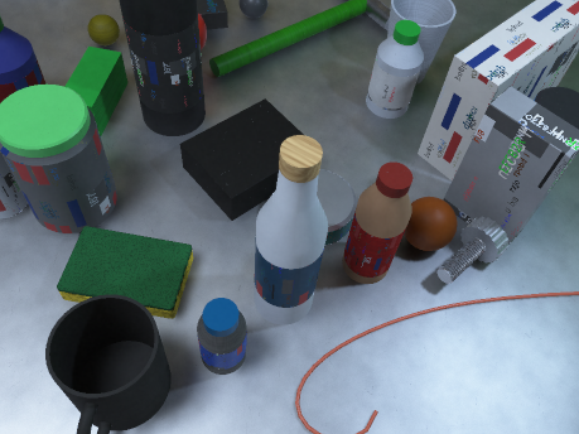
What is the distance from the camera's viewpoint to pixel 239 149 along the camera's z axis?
645mm

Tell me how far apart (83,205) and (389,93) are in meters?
0.379

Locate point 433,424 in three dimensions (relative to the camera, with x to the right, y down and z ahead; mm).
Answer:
(133, 192, 533)

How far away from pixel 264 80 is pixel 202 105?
0.110 metres

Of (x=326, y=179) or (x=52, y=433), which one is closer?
(x=52, y=433)

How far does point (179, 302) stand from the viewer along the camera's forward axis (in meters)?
0.583

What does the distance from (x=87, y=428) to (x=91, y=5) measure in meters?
0.617

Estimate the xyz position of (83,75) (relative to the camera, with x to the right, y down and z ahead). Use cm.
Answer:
(-23.9, -16.5, 68.4)

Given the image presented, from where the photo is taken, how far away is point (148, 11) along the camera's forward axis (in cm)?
55.9

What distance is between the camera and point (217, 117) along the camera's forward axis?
0.728 meters

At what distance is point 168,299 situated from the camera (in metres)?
0.560

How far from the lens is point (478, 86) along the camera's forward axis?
58.4 cm

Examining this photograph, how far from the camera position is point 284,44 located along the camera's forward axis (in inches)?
31.21

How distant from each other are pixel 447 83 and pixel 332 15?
273 mm

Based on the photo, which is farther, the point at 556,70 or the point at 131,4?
the point at 556,70

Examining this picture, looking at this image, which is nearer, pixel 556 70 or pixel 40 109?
pixel 40 109

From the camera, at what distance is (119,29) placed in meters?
0.776
